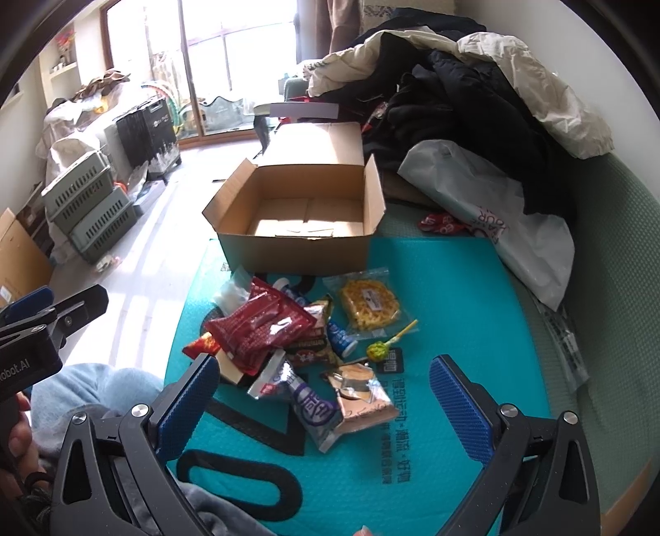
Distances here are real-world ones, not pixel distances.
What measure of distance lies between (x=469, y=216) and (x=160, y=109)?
204.8 cm

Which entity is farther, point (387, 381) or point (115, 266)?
point (115, 266)

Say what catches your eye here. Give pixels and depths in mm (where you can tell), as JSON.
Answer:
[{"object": "teal mat", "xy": [449, 434]}, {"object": "open cardboard box", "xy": [297, 205], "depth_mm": 538}]

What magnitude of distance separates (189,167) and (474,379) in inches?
83.82

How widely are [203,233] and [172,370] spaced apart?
963 mm

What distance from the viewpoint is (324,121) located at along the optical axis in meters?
0.707

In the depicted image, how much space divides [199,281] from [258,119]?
4.247 ft

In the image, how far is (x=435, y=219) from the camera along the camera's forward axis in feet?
1.546

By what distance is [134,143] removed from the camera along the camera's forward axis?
47.56 inches

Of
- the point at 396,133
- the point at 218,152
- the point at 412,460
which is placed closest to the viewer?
the point at 412,460

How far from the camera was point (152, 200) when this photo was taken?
134.7 centimetres

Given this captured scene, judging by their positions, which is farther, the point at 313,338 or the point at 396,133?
the point at 396,133

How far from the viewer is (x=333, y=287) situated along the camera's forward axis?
1.249ft

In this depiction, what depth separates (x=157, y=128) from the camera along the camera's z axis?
1.275 metres

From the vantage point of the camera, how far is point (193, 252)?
1.049 m

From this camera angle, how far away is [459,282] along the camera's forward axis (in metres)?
0.399

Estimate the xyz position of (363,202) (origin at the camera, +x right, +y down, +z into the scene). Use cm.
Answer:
(8.0, -16.7, 51.2)

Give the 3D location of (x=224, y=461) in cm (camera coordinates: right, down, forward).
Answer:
(-12.5, 22.3, 23.9)
